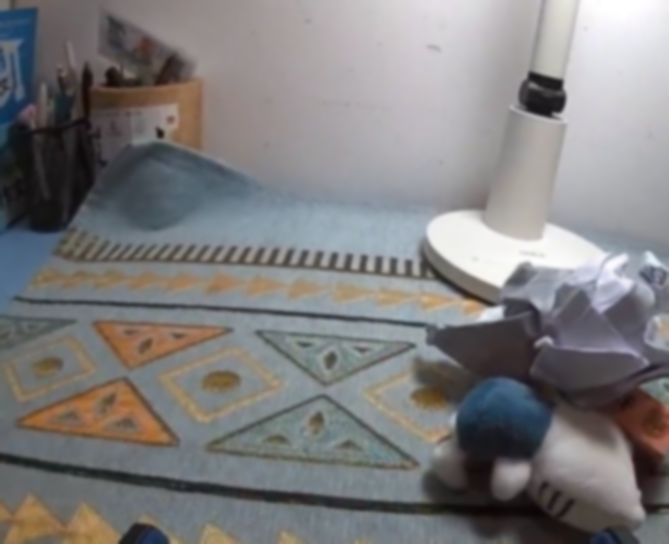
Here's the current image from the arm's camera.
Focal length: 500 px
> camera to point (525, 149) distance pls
Approximately 35.0 centimetres.
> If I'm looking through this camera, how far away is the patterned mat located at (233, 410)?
About 21.5 centimetres from the camera.
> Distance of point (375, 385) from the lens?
That's 23.5 centimetres.
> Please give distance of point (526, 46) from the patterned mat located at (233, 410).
Straight line: 37.2 centimetres.
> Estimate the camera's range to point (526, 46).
Maybe 38.2 centimetres.
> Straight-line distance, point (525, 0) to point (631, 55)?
About 10.8 centimetres.
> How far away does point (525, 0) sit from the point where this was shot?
36.5 centimetres, roughly.
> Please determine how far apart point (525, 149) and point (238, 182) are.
They're about 23.1 centimetres apart.
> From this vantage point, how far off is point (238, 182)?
Estimated at 41.9 centimetres.
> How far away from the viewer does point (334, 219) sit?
Somewhere near 42.4 centimetres.
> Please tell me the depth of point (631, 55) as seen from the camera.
Around 36.9 centimetres.
